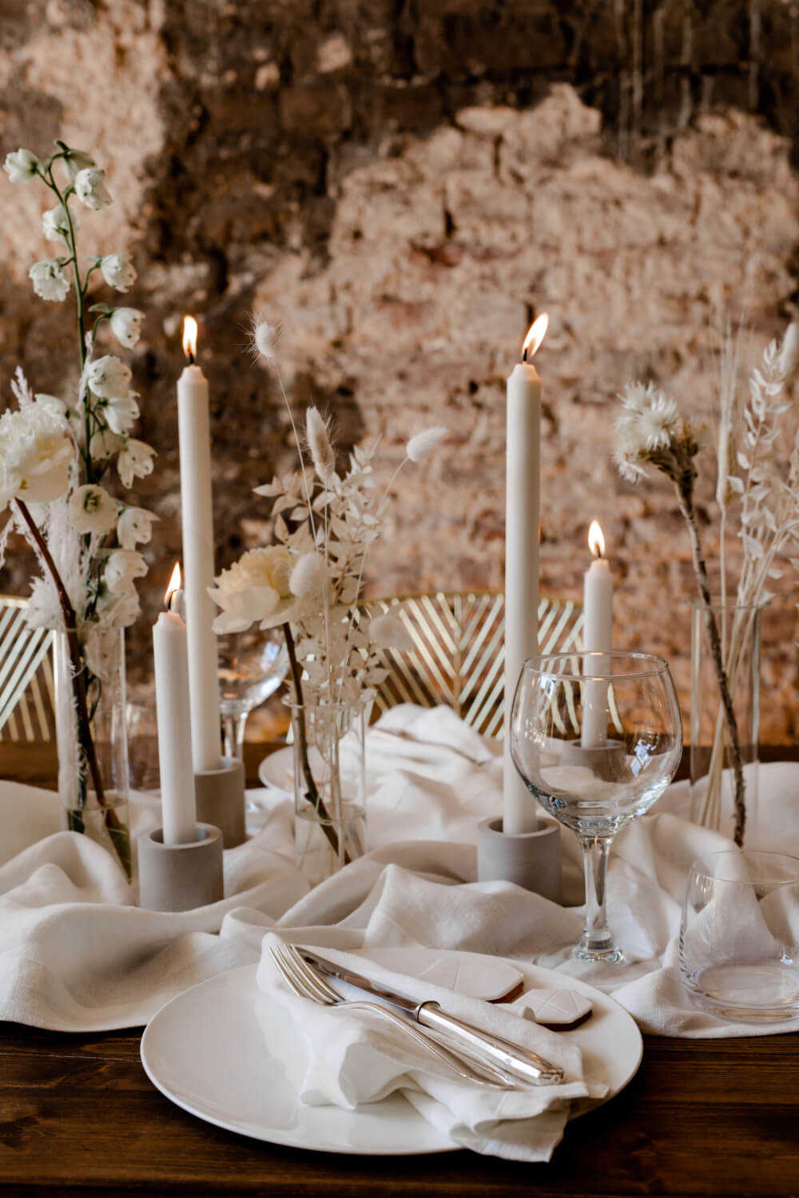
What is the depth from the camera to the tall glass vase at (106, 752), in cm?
94.5
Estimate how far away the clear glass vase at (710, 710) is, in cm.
93.6
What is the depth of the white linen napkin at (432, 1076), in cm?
58.1
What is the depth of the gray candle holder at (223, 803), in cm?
100.7
